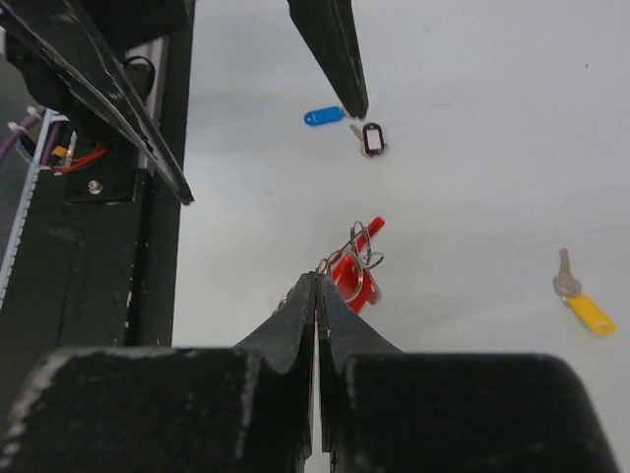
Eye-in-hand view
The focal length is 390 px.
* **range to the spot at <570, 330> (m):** 0.36
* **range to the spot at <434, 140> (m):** 0.45
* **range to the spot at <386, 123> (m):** 0.46
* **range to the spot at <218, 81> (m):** 0.49
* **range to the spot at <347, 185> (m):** 0.42
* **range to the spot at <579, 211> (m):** 0.42
